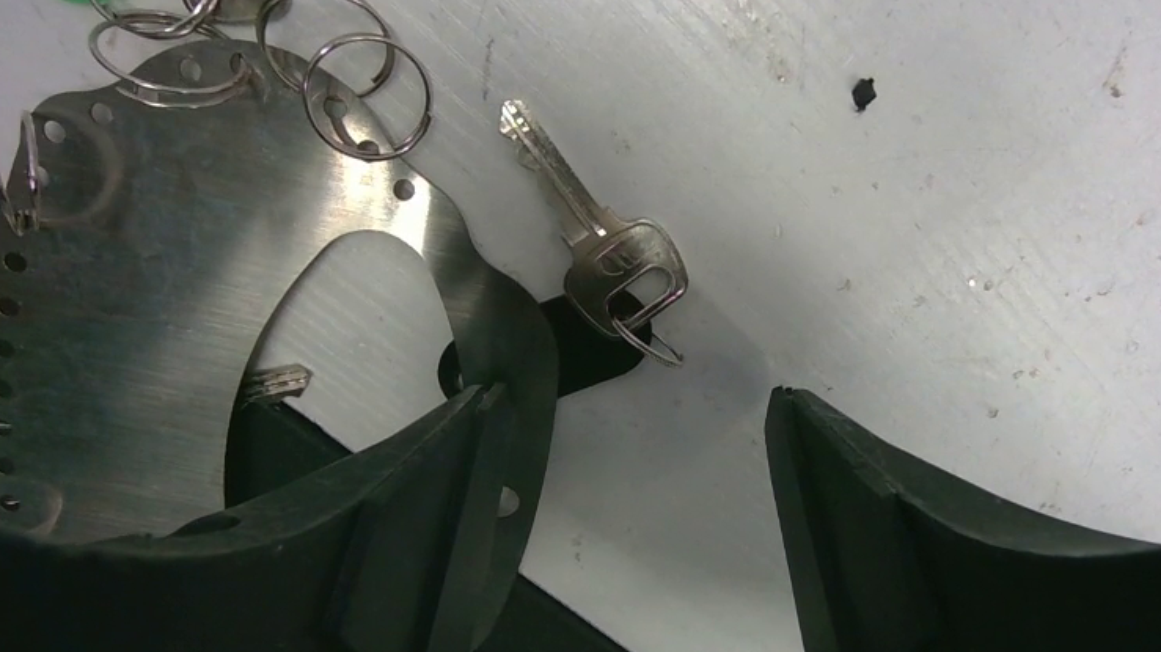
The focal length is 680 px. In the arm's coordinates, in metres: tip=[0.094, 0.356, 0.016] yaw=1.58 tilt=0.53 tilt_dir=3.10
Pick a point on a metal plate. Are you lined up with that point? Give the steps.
Metal plate: pixel (190, 206)
Going straight down, the gripper lands at: (632, 386)
Error right in the picture ≈ -0.090 m
Error up in the picture ≈ 0.042 m
Picture right, in the arm's axes = (cos(yaw), sin(yaw)) = (cos(1.58), sin(1.58)) = (-0.009, 1.000)
Picture up, in the arm's axes = (-sin(yaw), cos(yaw)) = (-1.000, -0.009)
Move = error right × picture right + error up × picture up = -0.090 × (-0.009, 1.000) + 0.042 × (-1.000, -0.009) = (-0.041, -0.090) m
Goal = tip + move = (0.094, 0.356) + (-0.041, -0.090) = (0.053, 0.266) m
Length of the move = √((-0.041)² + (-0.090)²) = 0.099 m
Lined up (within 0.02 m)? 0.099 ≥ 0.02, so no
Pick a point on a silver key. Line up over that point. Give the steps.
Silver key: pixel (596, 238)
Going straight down, the gripper lands at: (632, 386)
Error right in the picture ≈ -0.008 m
Error up in the picture ≈ 0.034 m
Picture right, in the arm's axes = (cos(yaw), sin(yaw)) = (cos(1.58), sin(1.58)) = (-0.009, 1.000)
Picture up, in the arm's axes = (-sin(yaw), cos(yaw)) = (-1.000, -0.009)
Move = error right × picture right + error up × picture up = -0.008 × (-0.009, 1.000) + 0.034 × (-1.000, -0.009) = (-0.034, -0.008) m
Goal = tip + move = (0.094, 0.356) + (-0.034, -0.008) = (0.060, 0.348) m
Length of the move = √((-0.034)² + (-0.008)²) = 0.035 m
Lined up before the move (within 0.02 m)? 0.035 ≥ 0.02, so no
